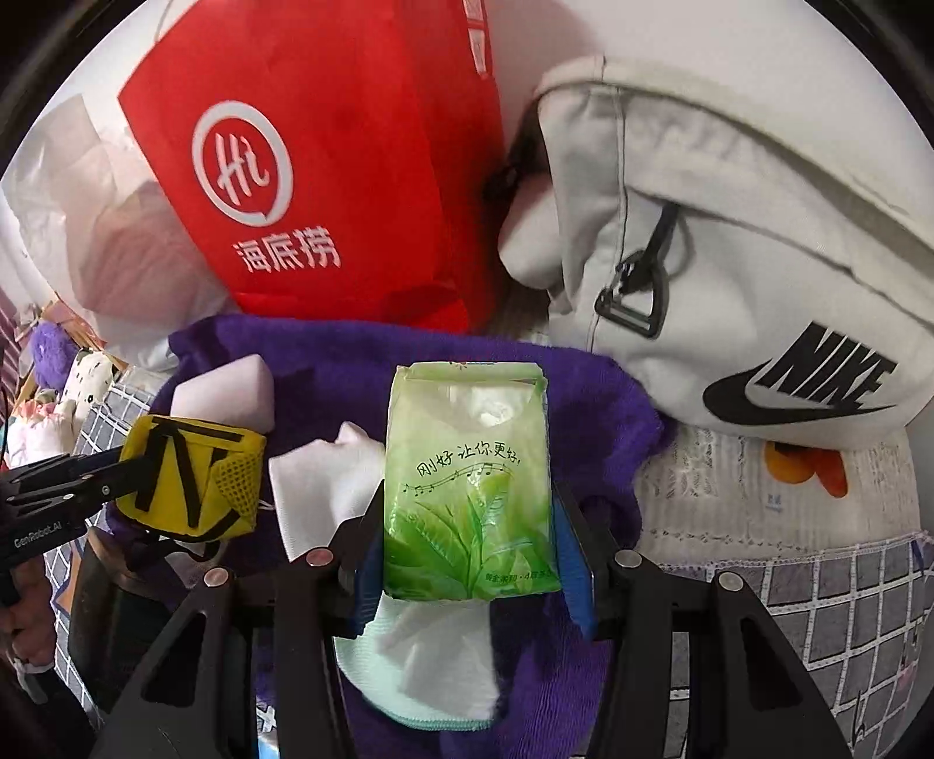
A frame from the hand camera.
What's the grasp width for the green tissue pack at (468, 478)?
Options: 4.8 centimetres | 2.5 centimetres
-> 4.8 centimetres
